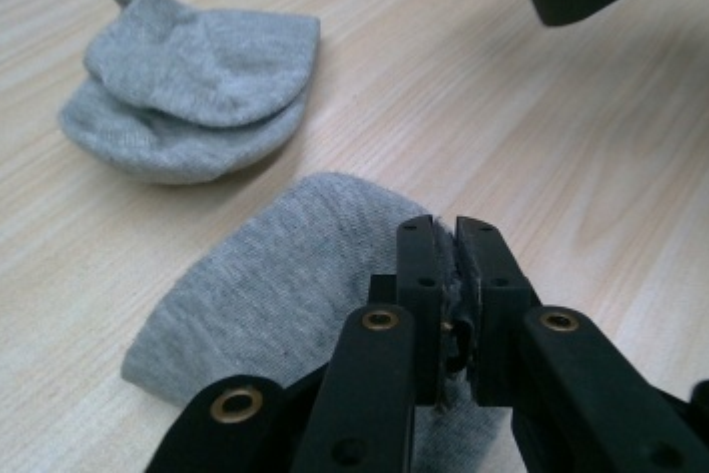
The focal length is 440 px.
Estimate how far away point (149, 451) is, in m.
0.10
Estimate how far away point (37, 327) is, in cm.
11.5
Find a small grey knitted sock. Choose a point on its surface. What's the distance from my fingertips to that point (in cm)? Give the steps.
Where the fingertips would meet: at (445, 261), depth ≈ 11.4 cm
Small grey knitted sock: at (209, 67), depth ≈ 15.6 cm
Forward = object depth - fingertip depth = 15.6 - 11.4 = 4.2 cm
Right of the fingertips ≈ -8.2 cm
Down from the fingertips ≈ -6.7 cm
Straight-line distance = √(forward² + right² + down²) = √(4.2² + (-8.2)² + (-6.7)²) = 11.4 cm
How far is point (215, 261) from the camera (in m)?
0.10
